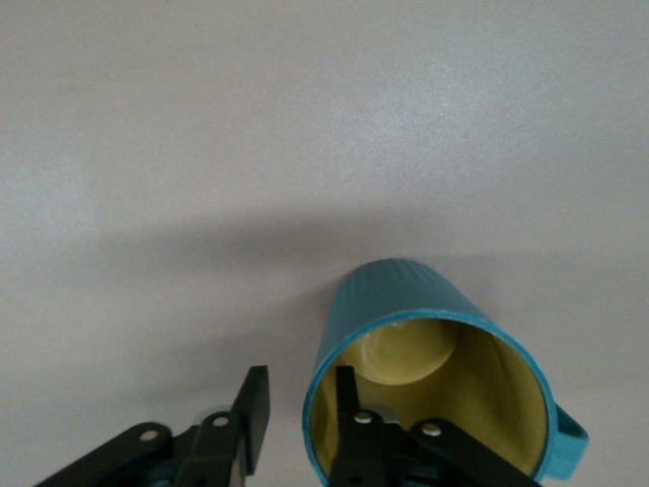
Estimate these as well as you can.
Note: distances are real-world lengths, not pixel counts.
The estimated distance from pixel <75, 439> to pixel <60, 48> is 23.7 centimeters.
Judging by eye, pixel <230, 340> is 23.2 centimeters from the camera.
The distance between the lens and pixel <75, 439> is 25.1 centimeters.
Taking depth into account, pixel <230, 340> and pixel <274, 423> are 5.9 centimeters apart.
Seen from the camera, of pixel <22, 381> and pixel <60, 48> the further one is pixel <22, 381>.
In camera coordinates, pixel <395, 119> has a depth of 20.4 centimeters.
